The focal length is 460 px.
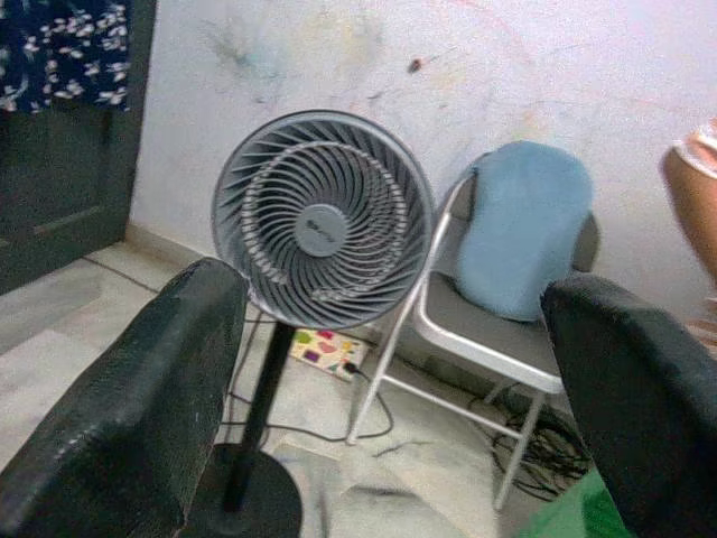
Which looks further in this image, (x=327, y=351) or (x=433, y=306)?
(x=327, y=351)

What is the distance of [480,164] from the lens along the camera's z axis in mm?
1155

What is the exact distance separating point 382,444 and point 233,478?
16.60 inches

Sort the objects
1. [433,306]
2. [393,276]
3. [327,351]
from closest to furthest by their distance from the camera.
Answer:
[393,276] → [433,306] → [327,351]

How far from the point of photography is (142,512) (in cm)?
6.1

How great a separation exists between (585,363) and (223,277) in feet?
0.23

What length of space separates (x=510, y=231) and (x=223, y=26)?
90.6 cm

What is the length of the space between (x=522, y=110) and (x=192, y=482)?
4.016 ft

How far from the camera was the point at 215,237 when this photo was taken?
52.2 cm

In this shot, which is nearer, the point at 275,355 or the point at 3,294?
the point at 275,355

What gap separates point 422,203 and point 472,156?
2.441 feet

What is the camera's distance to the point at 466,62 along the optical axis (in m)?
1.12

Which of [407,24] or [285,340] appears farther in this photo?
[407,24]

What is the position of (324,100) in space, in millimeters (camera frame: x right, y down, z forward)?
(-97, -434, 1209)

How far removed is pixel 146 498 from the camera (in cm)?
6.1

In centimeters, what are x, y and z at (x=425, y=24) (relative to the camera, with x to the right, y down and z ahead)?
(15.7, -58.5, 110.8)

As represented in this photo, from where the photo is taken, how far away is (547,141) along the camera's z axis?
115.7 centimetres

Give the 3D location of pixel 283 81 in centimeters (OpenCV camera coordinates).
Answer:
(-20.5, -48.5, 120.9)

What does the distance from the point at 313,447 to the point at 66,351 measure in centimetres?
59.6

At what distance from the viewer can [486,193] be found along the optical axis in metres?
1.11

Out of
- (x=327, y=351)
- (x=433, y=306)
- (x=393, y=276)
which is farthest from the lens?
(x=327, y=351)

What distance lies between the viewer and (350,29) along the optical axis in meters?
1.14

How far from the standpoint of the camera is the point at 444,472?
1087mm
